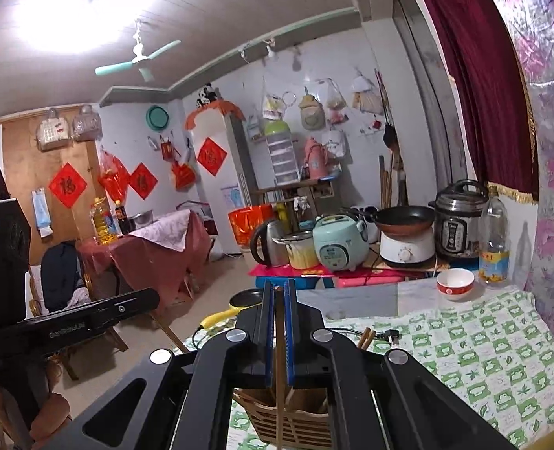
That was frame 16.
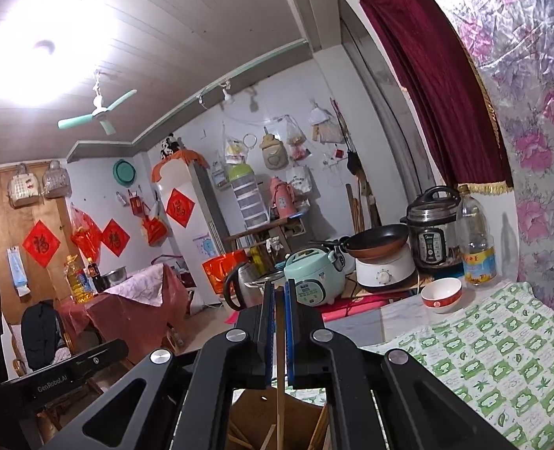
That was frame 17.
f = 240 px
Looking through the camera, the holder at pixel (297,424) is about 0.21 metres away.
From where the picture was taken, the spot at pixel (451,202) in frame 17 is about 0.68 metres away.
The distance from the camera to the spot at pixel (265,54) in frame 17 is 1.84 metres.
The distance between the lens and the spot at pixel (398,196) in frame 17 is 2.00 metres.
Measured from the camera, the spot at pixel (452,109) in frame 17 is 0.59 metres away.
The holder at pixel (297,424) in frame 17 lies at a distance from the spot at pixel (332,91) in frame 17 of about 2.35 metres.
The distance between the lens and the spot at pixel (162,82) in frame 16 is 2.19 metres.
